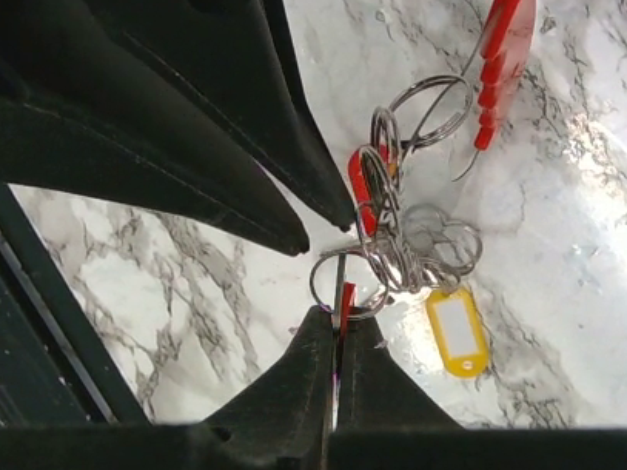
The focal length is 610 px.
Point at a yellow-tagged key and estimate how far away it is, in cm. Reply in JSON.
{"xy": [452, 313], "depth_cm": 28.7}
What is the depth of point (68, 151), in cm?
8.7
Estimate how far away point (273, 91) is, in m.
0.097
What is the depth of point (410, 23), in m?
0.257
